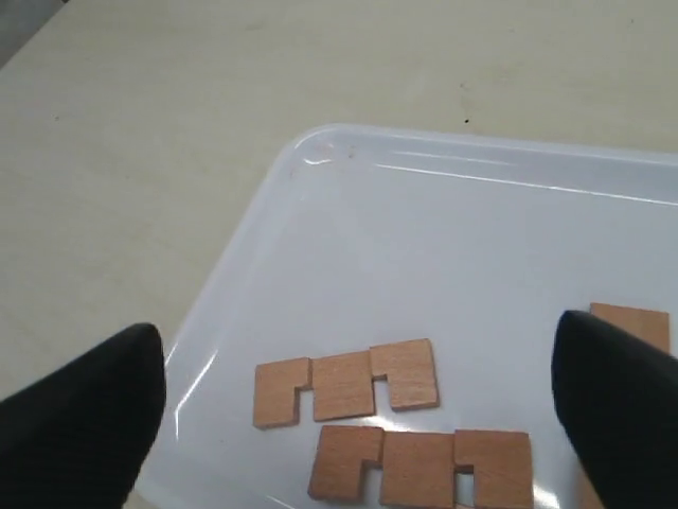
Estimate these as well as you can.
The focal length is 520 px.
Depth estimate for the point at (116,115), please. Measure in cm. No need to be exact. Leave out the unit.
38

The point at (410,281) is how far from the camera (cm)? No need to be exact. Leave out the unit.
23

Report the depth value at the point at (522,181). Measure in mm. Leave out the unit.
245

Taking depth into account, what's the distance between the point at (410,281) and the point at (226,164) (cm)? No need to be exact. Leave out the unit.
14

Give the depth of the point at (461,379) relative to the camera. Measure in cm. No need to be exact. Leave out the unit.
20

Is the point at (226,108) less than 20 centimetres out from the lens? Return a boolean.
False

